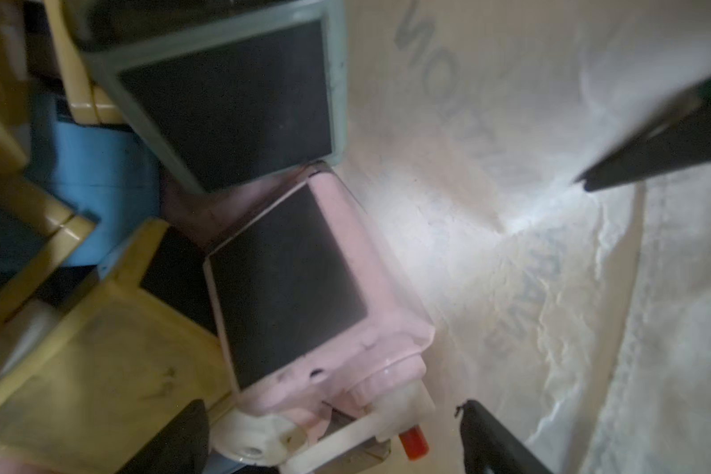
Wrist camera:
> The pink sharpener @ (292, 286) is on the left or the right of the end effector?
left
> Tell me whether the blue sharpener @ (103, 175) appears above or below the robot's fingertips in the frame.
above
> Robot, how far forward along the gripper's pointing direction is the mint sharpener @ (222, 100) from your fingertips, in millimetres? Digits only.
22
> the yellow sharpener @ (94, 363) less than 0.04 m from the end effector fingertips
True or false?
false
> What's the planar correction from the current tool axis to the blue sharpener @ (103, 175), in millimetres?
left 87 / up 60
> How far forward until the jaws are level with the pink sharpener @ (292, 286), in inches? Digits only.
0.4
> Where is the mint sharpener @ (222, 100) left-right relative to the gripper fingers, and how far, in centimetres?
left 3.0
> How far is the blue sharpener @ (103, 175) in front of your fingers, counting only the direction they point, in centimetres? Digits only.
4.7
